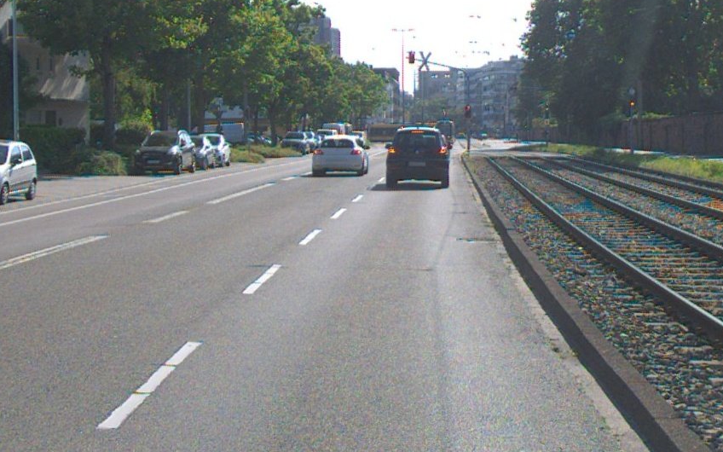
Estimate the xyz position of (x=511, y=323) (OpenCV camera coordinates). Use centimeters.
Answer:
(125, 77, 1145)

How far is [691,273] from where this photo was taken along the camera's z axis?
51.6ft

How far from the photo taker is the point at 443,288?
14.3 metres

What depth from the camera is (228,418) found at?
7.68 metres

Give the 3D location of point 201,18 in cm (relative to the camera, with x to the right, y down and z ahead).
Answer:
(-808, -1000, 6934)

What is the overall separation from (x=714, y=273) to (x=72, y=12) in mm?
42090

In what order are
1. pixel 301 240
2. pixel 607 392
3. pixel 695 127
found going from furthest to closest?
pixel 695 127 > pixel 301 240 > pixel 607 392

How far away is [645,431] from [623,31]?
7018cm

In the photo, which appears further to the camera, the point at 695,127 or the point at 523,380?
the point at 695,127

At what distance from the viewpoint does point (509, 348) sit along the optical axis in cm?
1038

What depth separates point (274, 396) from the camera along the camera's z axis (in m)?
8.30

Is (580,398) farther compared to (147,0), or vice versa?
(147,0)

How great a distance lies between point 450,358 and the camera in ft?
31.7

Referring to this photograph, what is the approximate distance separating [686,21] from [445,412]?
223 feet

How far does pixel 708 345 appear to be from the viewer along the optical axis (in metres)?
10.1

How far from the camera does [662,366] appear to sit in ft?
29.4

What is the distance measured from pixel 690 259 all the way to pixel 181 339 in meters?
8.86

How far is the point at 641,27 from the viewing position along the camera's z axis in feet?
254

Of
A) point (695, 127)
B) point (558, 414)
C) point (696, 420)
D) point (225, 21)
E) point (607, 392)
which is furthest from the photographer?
point (695, 127)

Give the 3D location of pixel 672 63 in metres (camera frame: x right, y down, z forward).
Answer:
(17.53, -8.71, 76.74)

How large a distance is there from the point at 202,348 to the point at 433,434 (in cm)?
318

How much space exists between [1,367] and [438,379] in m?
2.87

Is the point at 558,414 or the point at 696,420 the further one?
the point at 558,414
